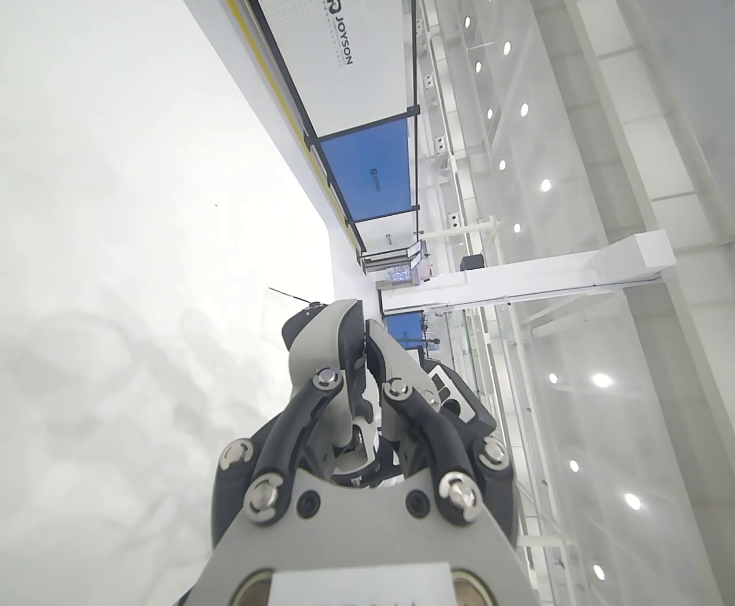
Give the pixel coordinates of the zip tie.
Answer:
(290, 296)

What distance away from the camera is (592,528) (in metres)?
3.192

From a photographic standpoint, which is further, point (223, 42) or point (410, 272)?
point (410, 272)

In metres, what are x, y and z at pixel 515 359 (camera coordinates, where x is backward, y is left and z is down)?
(-4.443, -2.625, 0.664)

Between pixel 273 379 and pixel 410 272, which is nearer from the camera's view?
pixel 273 379

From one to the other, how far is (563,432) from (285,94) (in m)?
5.210

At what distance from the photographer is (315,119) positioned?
2.094 m

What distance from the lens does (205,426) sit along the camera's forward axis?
0.798ft

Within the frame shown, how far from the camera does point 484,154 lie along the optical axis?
14.801 feet

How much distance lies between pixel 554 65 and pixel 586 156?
1.373 meters

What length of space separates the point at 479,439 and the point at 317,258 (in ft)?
1.948

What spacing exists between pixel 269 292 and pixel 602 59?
14.316 ft

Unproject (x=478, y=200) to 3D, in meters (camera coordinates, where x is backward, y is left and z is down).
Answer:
(-4.545, -2.034, -2.126)

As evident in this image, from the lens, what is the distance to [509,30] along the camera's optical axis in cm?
360.2

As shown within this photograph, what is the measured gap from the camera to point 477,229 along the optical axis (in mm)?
4195

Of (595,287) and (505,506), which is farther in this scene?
(595,287)

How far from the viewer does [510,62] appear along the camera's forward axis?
370.8 cm

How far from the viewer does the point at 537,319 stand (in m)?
4.141
